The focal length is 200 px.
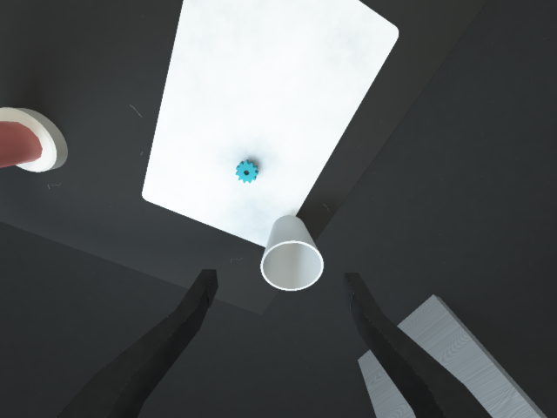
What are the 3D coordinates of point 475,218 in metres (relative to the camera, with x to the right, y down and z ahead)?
(1.162, 0.054, 1.193)

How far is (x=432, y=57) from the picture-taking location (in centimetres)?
27.1

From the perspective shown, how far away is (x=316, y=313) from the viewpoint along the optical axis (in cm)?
152.4

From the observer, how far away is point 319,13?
0.825 feet

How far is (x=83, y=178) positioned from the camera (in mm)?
339

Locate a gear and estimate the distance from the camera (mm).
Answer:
(245, 174), 323 mm

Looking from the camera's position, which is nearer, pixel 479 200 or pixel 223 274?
pixel 223 274

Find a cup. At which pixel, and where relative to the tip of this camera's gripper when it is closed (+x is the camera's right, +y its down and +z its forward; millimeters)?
(291,258), offset (21, 48, 247)

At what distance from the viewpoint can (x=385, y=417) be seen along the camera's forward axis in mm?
1379

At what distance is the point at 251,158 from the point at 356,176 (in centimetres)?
17.7

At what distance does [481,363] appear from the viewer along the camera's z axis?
107.7cm

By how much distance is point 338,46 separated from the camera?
0.871 feet

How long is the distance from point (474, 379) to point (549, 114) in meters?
1.38

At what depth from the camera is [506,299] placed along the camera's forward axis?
146.9 cm

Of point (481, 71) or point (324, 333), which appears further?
point (324, 333)

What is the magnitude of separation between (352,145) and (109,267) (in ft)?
5.50

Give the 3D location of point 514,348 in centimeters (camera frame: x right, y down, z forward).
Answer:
(199.7, 118.1, 171.1)

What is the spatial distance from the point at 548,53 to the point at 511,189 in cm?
62.5

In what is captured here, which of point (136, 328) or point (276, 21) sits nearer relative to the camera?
point (276, 21)
